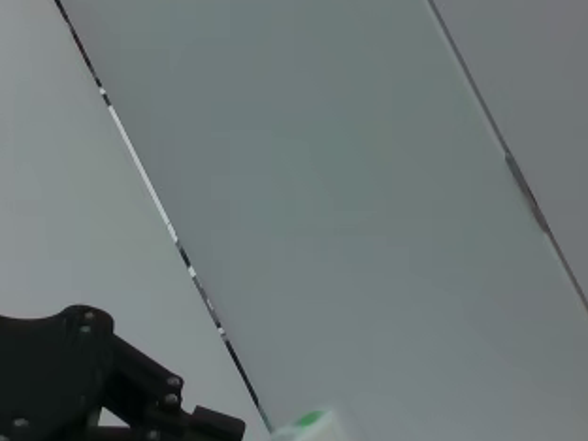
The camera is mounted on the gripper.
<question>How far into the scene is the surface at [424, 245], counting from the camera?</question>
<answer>In camera coordinates, the surface at [424, 245] has a depth of 71.2 cm.</answer>
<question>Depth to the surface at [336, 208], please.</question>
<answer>Judging by eye, the surface at [336, 208] is 76.6 cm from the camera.</answer>
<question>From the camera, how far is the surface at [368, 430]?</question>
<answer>In camera coordinates, the surface at [368, 430] has a depth of 84.5 cm.</answer>
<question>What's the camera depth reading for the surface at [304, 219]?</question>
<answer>The estimated depth of the surface at [304, 219] from the camera is 80.1 cm.</answer>
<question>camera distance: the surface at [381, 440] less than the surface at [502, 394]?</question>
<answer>no</answer>
